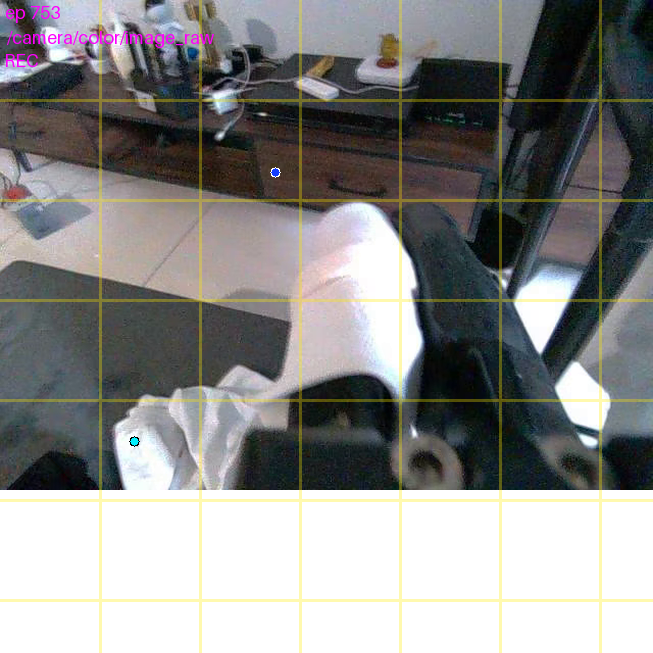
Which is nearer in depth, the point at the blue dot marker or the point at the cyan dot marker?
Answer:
The point at the cyan dot marker
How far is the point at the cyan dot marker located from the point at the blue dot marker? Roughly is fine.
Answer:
70 centimetres
